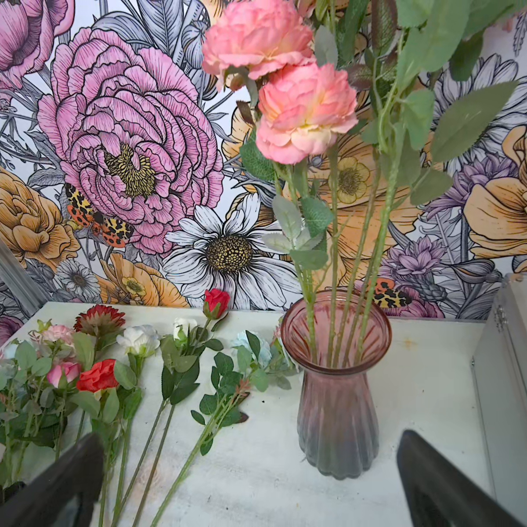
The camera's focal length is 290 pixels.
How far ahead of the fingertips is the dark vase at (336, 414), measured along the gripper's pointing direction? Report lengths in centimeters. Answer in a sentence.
For the fingertips to be even with the dark vase at (336, 414), the arm must advance 15.2cm.

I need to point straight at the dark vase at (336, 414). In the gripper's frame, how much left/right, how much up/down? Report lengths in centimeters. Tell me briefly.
It's 9.0cm right and 16.9cm down in the gripper's frame.

